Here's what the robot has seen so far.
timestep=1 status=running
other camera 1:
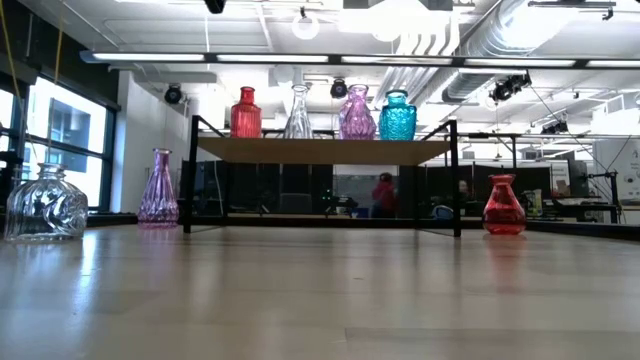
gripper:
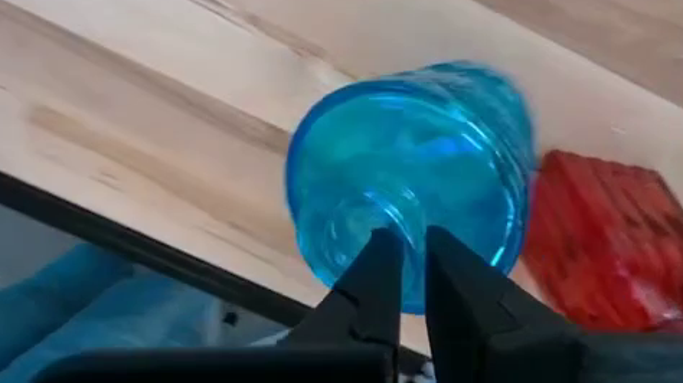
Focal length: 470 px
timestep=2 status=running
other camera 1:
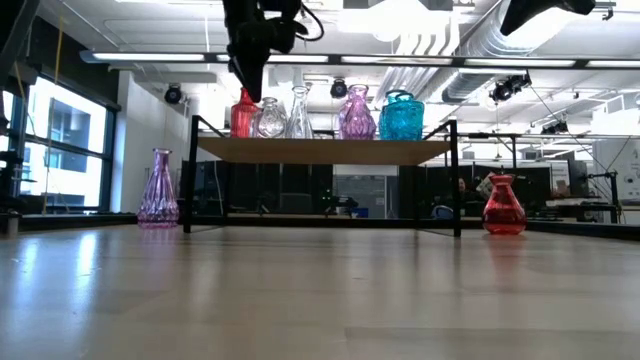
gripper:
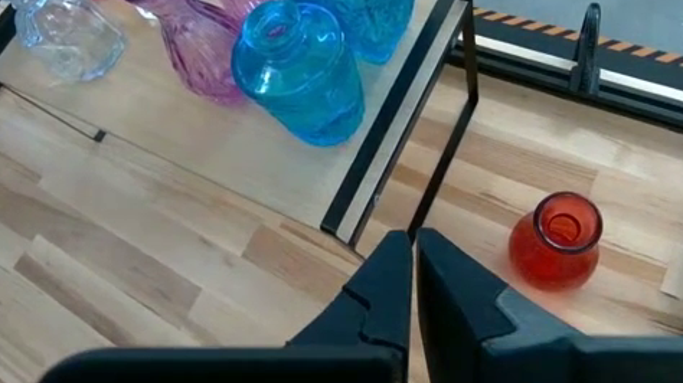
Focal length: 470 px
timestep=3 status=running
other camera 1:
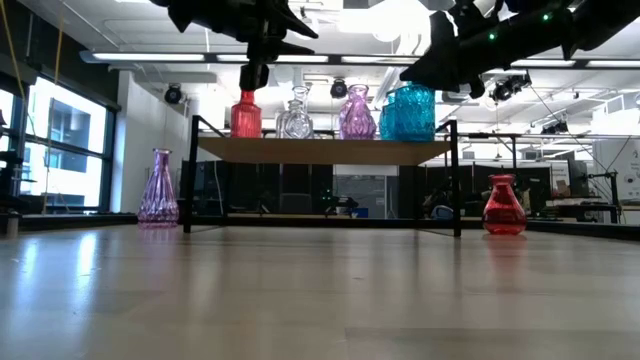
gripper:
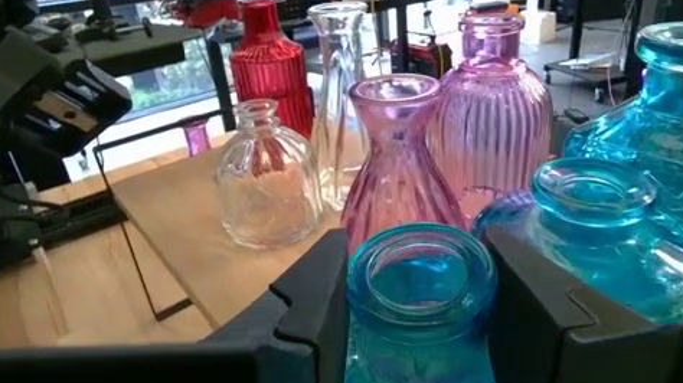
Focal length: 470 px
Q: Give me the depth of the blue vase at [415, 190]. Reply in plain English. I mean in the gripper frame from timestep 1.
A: By my estimate, the blue vase at [415, 190] is 0.113 m from the camera.
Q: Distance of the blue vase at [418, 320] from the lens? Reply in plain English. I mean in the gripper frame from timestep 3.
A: In camera coordinates, the blue vase at [418, 320] has a depth of 0.087 m.
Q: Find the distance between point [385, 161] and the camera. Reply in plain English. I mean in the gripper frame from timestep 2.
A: The depth of point [385, 161] is 0.306 m.
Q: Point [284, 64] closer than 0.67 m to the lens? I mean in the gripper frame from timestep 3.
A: yes
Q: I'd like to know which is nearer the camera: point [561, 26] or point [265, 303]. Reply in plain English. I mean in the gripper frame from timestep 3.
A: Of point [561, 26] and point [265, 303], the camera is closer to point [265, 303].
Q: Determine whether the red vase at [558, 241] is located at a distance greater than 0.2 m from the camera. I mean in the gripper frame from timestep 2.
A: yes
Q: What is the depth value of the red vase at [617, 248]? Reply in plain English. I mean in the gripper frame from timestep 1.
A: Relative to the camera, the red vase at [617, 248] sits at a depth of 0.159 m.
